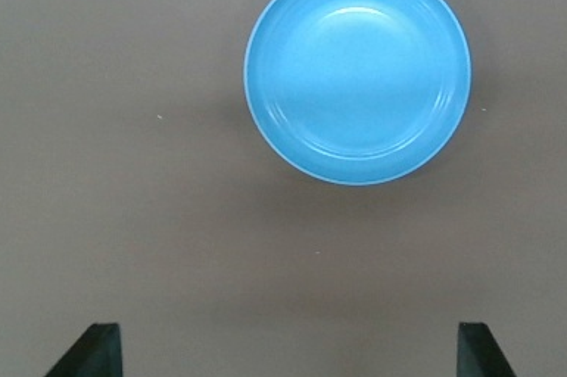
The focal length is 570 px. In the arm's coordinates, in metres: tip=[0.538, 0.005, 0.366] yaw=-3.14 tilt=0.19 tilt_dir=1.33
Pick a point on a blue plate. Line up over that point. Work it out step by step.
Blue plate: pixel (357, 61)
Where the gripper would land: (334, 78)
Gap right in the image ≈ 0.020 m
Gap up in the image ≈ 0.015 m
Image right, in the arm's axes = (cos(yaw), sin(yaw)) = (cos(-3.14), sin(-3.14)) = (-1.000, -0.002)
Image up, in the arm's axes = (-sin(yaw), cos(yaw)) = (0.002, -1.000)
Move = gap right × image right + gap up × image up = 0.020 × (-1.000, -0.002) + 0.015 × (0.002, -1.000) = (-0.020, -0.015) m
Goal = tip + move = (0.538, 0.005) + (-0.020, -0.015) = (0.518, -0.010) m
Distance to move = √((-0.020)² + (-0.015)²) = 0.025 m
Lined up already (within 0.02 m)? 0.025 ≥ 0.02, so no
